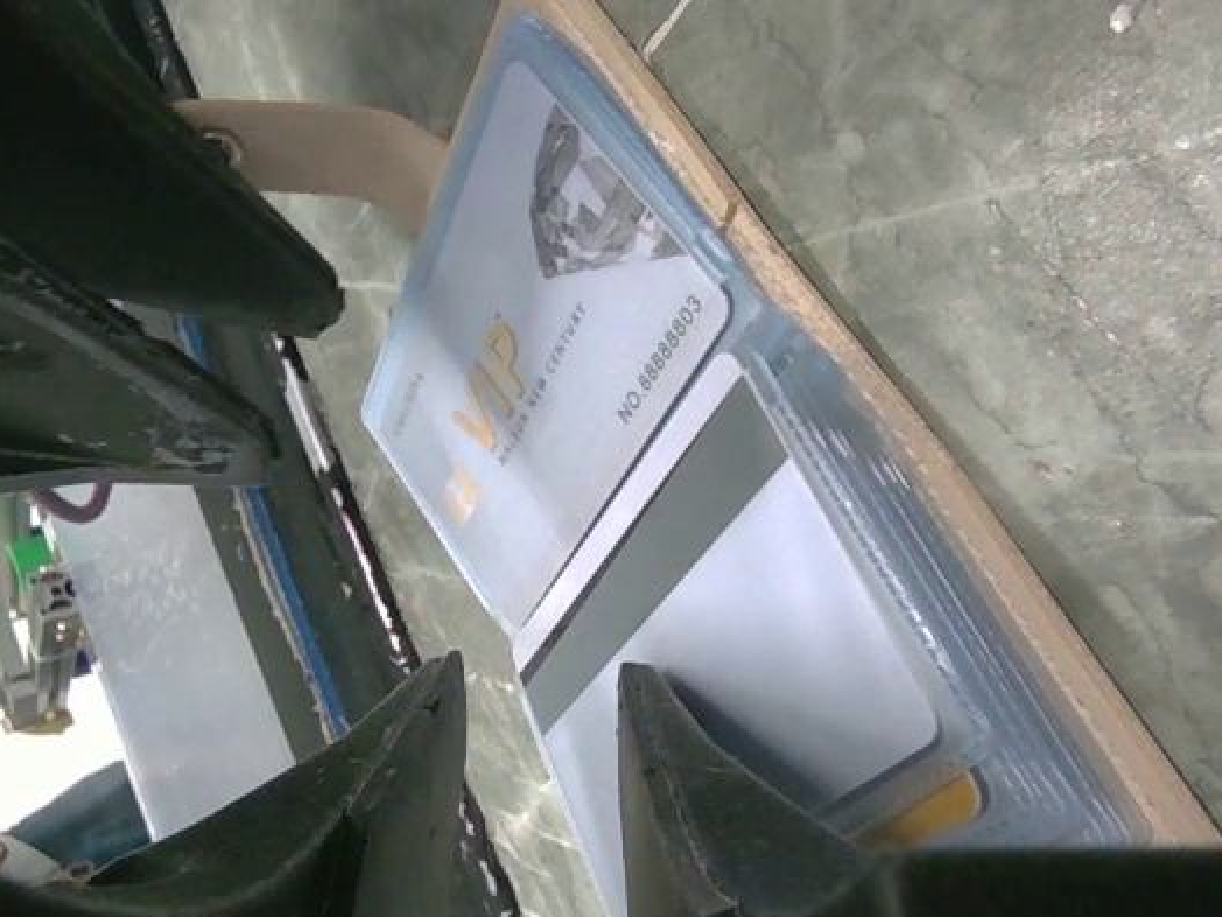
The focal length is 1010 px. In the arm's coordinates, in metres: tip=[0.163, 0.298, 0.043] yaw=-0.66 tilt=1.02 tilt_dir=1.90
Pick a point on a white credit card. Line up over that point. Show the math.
White credit card: at (560, 316)
Spot straight below the gripper: (697, 626)
Error right in the picture ≈ -0.020 m
Error up in the picture ≈ 0.049 m
Picture right, in the arm's axes = (cos(yaw), sin(yaw)) = (cos(-0.66), sin(-0.66)) = (0.790, -0.613)
Picture up, in the arm's axes = (-sin(yaw), cos(yaw)) = (0.613, 0.790)
Move = error right × picture right + error up × picture up = -0.020 × (0.790, -0.613) + 0.049 × (0.613, 0.790) = (0.014, 0.051) m
Goal = tip + move = (0.163, 0.298) + (0.014, 0.051) = (0.177, 0.349) m
Length of the move = √(0.014² + 0.051²) = 0.053 m
Lined up before moving (within 0.02 m)? 0.053 ≥ 0.02, so no
